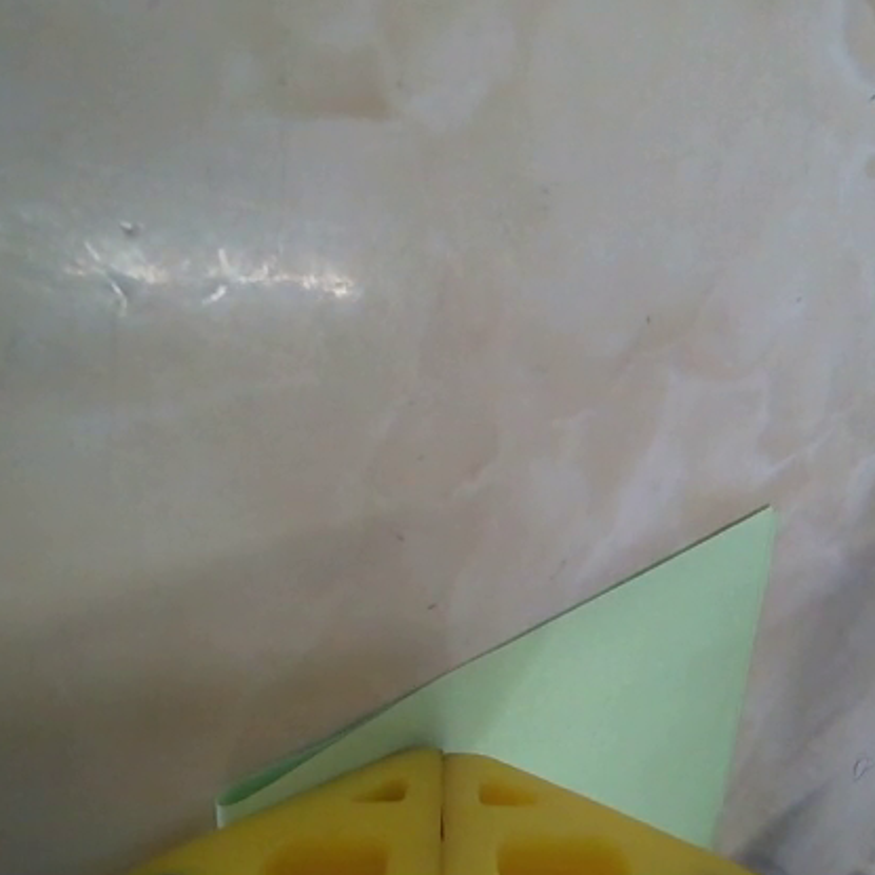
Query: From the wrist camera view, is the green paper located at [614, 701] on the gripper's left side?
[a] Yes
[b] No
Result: b
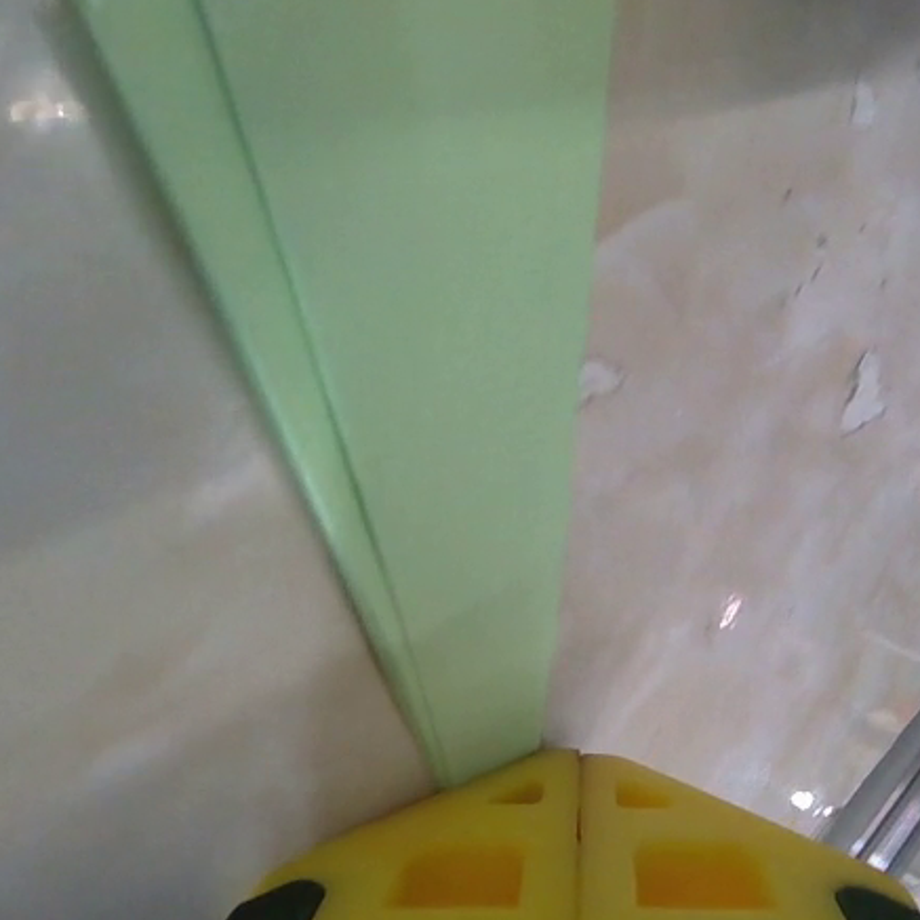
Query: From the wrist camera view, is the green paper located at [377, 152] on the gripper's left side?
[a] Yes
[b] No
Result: a
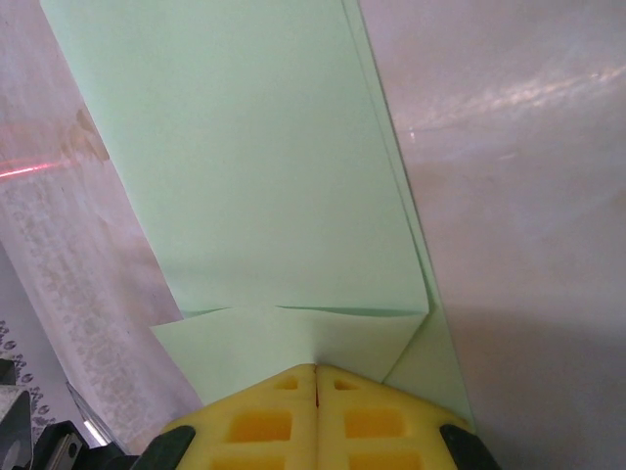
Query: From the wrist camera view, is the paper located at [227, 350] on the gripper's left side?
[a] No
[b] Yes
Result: b
